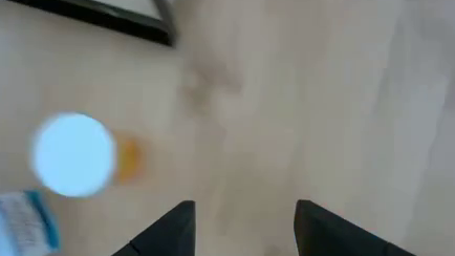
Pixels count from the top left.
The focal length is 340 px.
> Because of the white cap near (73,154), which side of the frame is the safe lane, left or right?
right
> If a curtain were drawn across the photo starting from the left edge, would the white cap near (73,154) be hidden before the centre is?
yes
